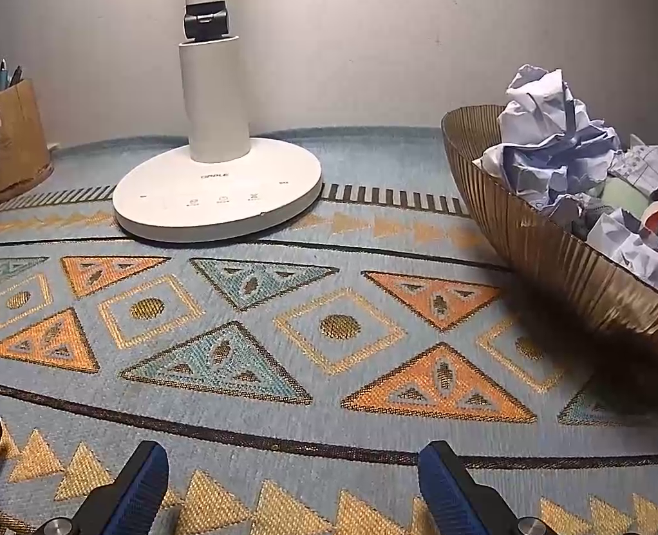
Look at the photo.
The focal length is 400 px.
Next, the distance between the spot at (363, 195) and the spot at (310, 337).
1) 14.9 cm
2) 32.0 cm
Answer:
1)
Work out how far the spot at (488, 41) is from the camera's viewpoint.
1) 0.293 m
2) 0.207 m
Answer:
1)
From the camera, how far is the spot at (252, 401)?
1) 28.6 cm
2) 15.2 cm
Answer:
2)
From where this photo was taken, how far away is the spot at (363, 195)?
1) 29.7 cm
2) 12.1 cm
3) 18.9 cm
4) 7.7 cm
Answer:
1)
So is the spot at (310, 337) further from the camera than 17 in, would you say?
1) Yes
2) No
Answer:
2)
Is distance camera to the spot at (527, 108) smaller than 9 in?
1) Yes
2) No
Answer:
1)
